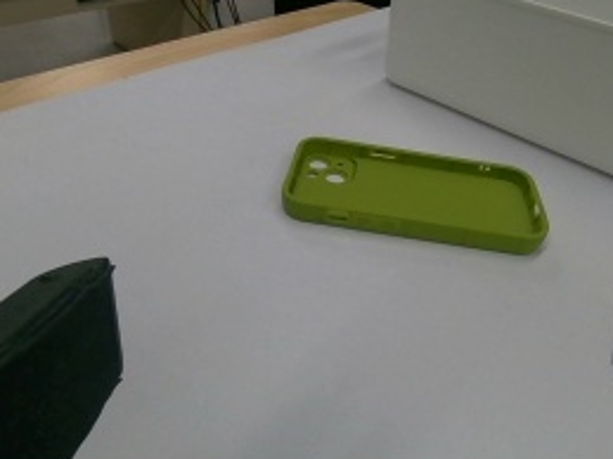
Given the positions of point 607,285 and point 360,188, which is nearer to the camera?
point 607,285

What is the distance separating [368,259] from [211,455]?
5.11 inches

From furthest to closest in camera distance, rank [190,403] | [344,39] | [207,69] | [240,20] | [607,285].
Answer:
[240,20], [344,39], [207,69], [607,285], [190,403]

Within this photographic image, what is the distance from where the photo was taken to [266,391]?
208 millimetres

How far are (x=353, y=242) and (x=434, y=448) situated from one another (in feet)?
0.397

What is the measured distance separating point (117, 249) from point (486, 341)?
0.189 metres

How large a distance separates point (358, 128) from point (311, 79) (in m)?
0.091

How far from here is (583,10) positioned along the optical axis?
15.50 inches

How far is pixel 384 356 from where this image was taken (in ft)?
0.739

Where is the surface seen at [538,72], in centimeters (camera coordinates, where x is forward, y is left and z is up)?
(35.2, -15.9, 10.8)

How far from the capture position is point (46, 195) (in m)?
0.300

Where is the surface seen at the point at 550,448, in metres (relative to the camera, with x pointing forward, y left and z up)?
(0.195, -0.095, -0.085)

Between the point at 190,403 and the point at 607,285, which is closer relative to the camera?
the point at 190,403

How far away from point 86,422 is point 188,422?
12.8 cm

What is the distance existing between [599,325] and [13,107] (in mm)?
433

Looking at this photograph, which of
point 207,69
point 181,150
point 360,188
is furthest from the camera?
point 207,69

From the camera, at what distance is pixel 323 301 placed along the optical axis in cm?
24.8

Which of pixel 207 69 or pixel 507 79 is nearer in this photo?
pixel 507 79

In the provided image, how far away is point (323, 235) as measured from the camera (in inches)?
11.29

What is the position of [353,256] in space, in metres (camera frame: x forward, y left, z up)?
(0.274, -0.025, -0.015)

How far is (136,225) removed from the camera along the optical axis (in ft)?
0.927

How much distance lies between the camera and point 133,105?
39.1 cm

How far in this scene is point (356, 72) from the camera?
46.5 centimetres
